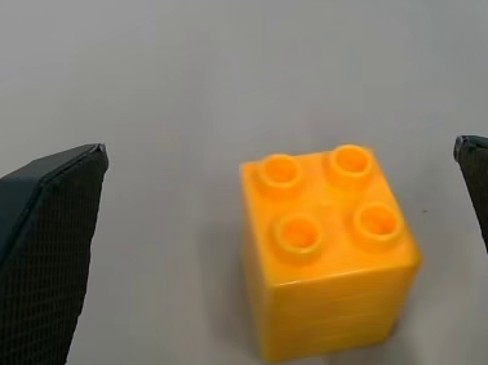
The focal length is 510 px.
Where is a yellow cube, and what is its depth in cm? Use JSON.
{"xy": [328, 253], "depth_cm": 10.5}
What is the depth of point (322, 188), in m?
0.12
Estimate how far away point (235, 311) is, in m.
0.13
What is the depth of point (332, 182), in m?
0.12
